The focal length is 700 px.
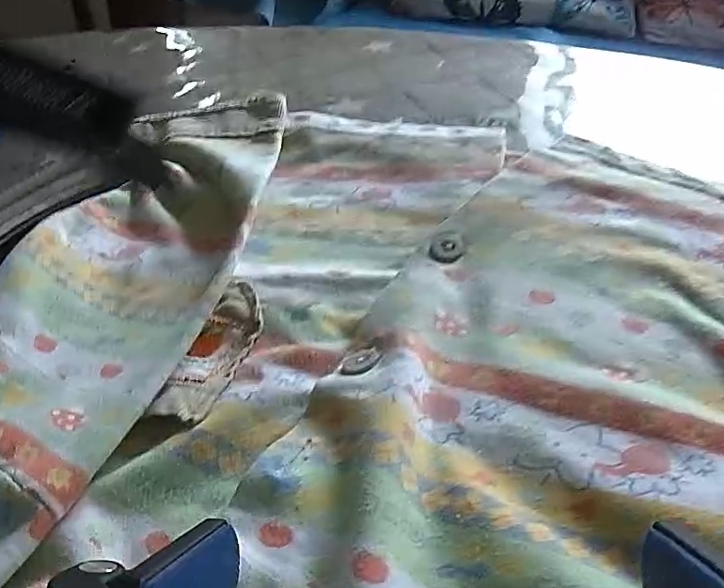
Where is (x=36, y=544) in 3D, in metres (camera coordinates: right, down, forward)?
(-0.094, 0.067, 0.173)

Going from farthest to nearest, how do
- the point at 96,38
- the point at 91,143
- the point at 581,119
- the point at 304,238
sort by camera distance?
the point at 96,38 → the point at 581,119 → the point at 304,238 → the point at 91,143

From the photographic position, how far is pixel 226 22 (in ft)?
4.57

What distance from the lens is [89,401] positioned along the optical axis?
212mm

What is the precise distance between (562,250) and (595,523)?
126 mm

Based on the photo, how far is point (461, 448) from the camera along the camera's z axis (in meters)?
0.20

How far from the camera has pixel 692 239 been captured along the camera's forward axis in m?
0.27

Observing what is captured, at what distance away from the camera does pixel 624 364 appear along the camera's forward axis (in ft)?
0.71

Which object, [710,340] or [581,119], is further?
[581,119]

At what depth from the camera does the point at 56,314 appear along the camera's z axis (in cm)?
25.2

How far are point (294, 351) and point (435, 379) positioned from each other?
51 millimetres

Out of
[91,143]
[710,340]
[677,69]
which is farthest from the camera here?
[677,69]

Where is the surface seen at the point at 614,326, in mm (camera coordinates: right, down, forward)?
(87, 10, 231)

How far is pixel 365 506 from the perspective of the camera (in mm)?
176

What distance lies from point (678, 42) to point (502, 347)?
1.52 meters

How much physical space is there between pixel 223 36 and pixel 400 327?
1.353 ft

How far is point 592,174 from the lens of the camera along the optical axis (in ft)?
1.01

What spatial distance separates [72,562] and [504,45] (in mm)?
440

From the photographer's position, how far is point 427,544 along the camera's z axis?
0.557 feet

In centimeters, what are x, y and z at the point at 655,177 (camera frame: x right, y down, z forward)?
(13.8, -5.8, 31.0)

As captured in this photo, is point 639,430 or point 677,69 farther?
point 677,69

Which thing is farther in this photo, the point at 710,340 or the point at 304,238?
the point at 304,238

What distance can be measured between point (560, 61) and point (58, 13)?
2748 millimetres
